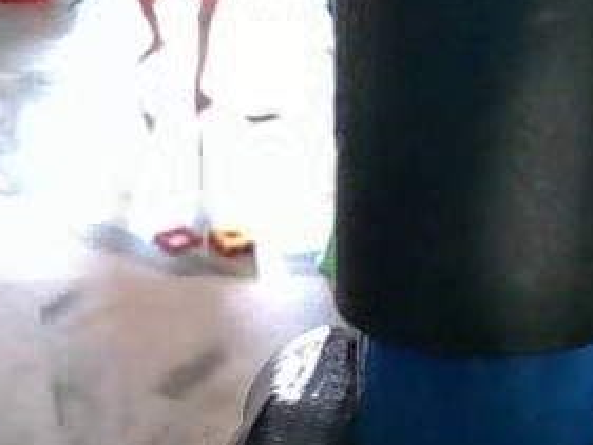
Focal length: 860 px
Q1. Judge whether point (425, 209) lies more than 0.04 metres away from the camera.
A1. yes

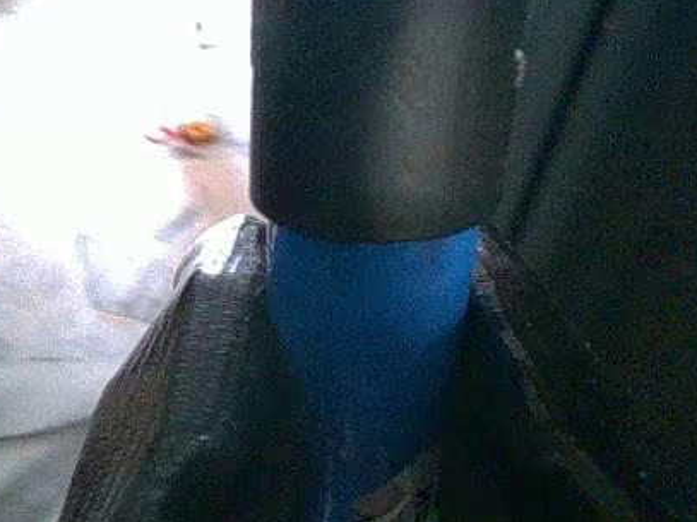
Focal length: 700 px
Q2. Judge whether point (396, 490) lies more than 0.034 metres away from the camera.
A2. yes

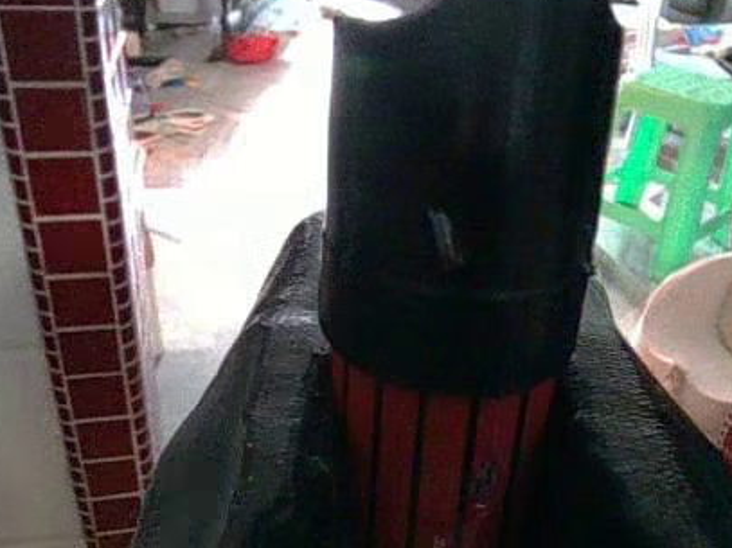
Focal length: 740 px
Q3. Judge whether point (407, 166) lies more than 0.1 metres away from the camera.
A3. no

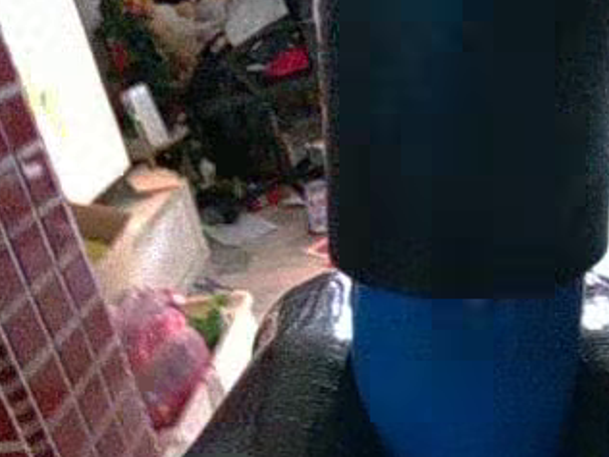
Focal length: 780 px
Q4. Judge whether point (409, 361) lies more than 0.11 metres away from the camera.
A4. no

